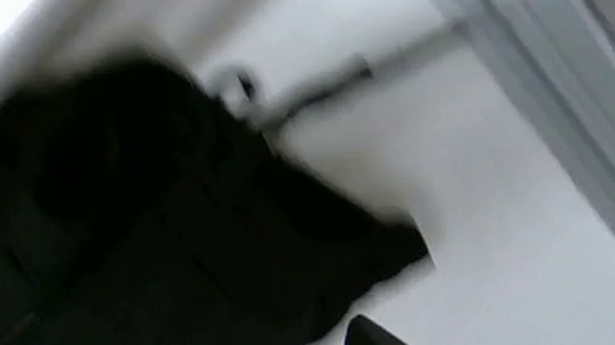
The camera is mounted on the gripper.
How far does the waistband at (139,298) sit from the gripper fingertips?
6.1 inches
